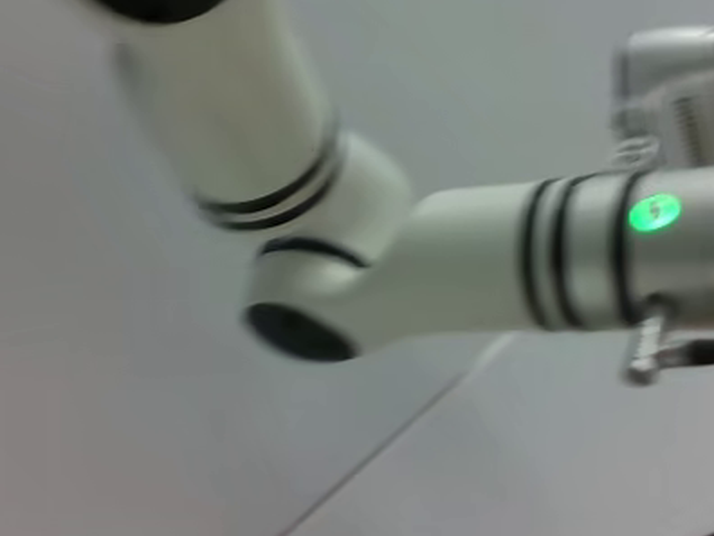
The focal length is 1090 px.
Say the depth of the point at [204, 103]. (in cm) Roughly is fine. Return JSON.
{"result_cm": 36}
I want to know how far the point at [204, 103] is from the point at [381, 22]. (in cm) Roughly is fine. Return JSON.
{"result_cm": 25}
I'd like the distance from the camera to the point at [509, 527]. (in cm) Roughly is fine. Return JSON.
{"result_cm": 61}
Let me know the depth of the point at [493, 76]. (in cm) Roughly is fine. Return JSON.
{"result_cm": 60}
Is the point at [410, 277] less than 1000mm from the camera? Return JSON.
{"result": true}
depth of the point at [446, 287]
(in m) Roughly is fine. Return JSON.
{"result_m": 0.42}
